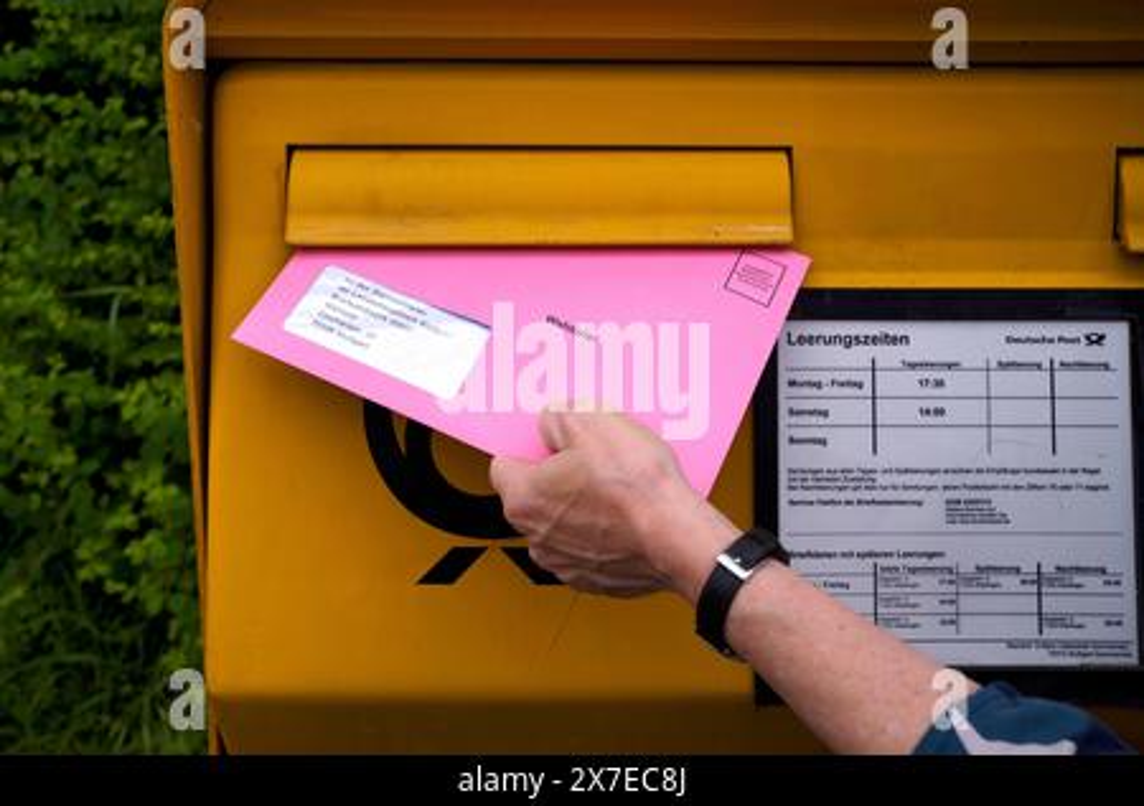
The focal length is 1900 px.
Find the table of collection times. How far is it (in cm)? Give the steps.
Location: (967, 484)
Opposite edges: (781, 344), (1135, 611)
Size in pixels = √((1135 − 781)² + (611 − 344)²) = 443 px
True size ≈ 21.1 cm
Depth = focal length × true size ÷ size in pixels = 1900 × 21.1 ÷ 443 = 90.5 cm
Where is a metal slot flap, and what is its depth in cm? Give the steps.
Location: (535, 199)
Opposite edges: (291, 199), (789, 194)
Size in pixels = √((789 − 291)² + (199 − 194)²) = 498 px
True size ≈ 23.8 cm
Depth = focal length × true size ÷ size in pixels = 1900 × 23.8 ÷ 498 = 90.8 cm
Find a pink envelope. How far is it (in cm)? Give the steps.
Location: (540, 336)
Opposite edges: (240, 326), (774, 341)
Size in pixels = √((774 − 240)² + (341 − 326)²) = 534 px
True size ≈ 25.0 cm
Depth = focal length × true size ÷ size in pixels = 1900 × 25.0 ÷ 534 = 89.0 cm
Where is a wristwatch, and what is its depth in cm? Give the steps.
Location: (733, 583)
Opposite edges: (702, 636), (763, 530)
Size in pixels = √((763 − 702)² + (636 − 530)²) = 122 px
True size ≈ 5.2 cm
Depth = focal length × true size ÷ size in pixels = 1900 × 5.2 ÷ 122 = 81.0 cm
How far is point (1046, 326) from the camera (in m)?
0.91
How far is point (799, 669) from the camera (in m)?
0.77
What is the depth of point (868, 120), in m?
0.92
